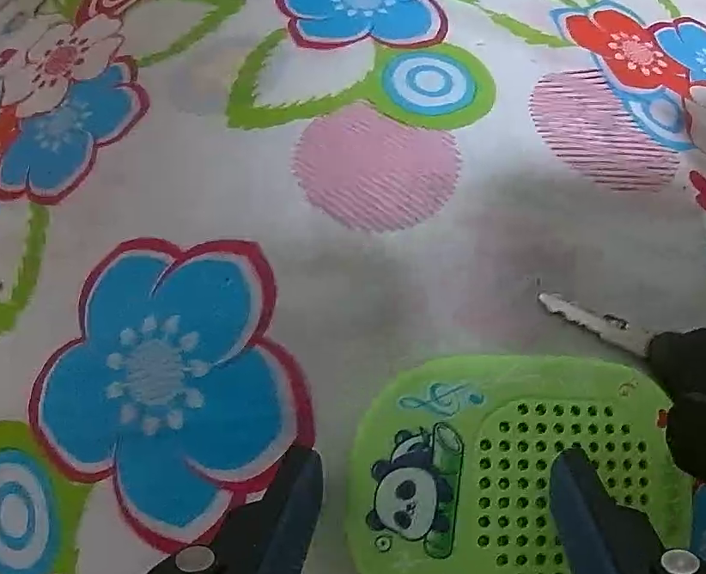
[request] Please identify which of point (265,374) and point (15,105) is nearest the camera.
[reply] point (265,374)
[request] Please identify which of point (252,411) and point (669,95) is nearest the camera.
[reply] point (252,411)
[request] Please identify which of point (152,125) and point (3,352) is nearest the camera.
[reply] point (3,352)
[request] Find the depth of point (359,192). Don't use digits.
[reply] seventeen centimetres
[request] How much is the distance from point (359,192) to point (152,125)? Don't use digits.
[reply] nine centimetres
